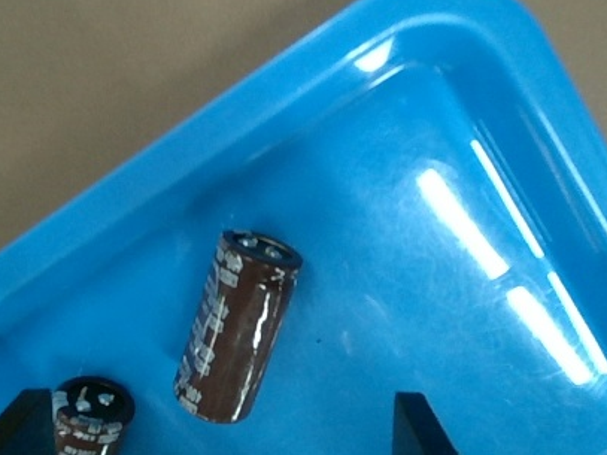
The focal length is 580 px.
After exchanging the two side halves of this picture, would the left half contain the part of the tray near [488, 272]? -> Yes.
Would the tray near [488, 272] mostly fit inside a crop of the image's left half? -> No.
